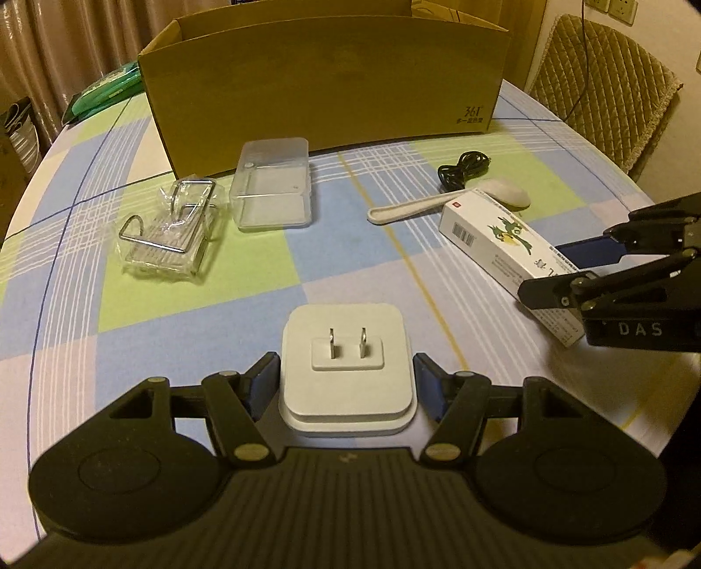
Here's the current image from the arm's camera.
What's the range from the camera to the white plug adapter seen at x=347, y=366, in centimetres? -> 12.9
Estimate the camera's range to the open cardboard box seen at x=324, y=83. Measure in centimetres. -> 22.8
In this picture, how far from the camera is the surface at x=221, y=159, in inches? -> 10.0
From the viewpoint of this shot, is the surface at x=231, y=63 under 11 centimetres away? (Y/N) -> N
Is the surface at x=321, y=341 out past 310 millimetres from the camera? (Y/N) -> N
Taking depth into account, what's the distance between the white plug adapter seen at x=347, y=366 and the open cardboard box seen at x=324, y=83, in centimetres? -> 21.6
